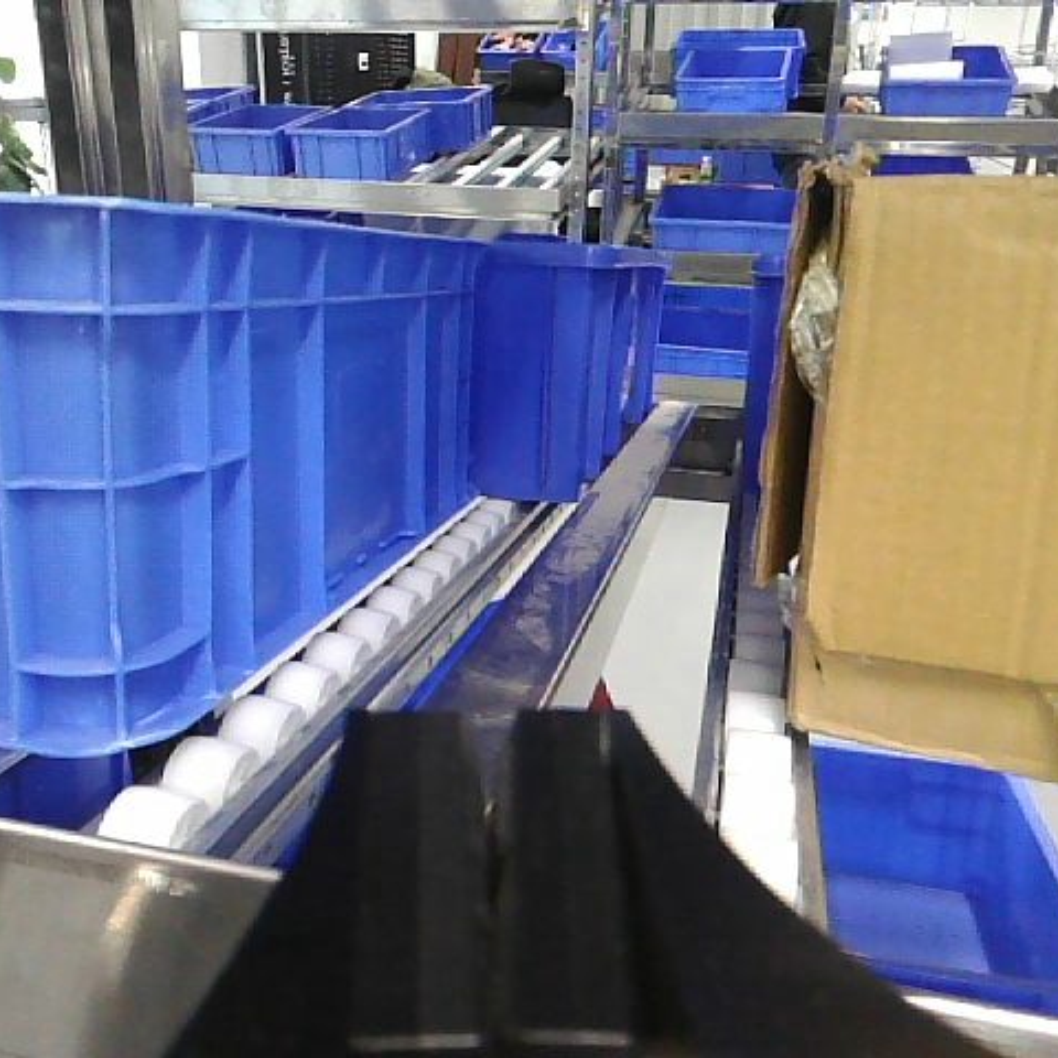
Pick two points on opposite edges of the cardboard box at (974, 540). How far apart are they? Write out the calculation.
Actual span ≈ 21.3 cm
Edges: (974, 179), (974, 759)
Apparent span = 759 - 179 = 580 px
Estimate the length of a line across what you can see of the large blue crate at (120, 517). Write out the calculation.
Actual span ≈ 17.8 cm
Edges: (112, 750), (132, 204)
Apparent span = √((132 - 112)² + (750 - 204)²) = 546 px
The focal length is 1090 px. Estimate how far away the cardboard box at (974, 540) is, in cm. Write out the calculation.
Distance from the camera = focal length · actual span / apparent span = 1090 · 21.3 / 580 = 40.0 cm
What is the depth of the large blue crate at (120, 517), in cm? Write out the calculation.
Distance from the camera = focal length · actual span / apparent span = 1090 · 17.8 / 546 = 35.5 cm
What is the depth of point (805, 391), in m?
0.427
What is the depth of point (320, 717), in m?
0.460
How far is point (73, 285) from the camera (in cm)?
33.7
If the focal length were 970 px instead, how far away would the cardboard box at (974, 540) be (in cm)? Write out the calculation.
Distance from the camera = focal length · actual span / apparent span = 970 · 21.3 / 580 = 35.6 cm
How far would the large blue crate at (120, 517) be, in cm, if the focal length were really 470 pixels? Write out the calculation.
Distance from the camera = focal length · actual span / apparent span = 470 · 17.8 / 546 = 15.3 cm
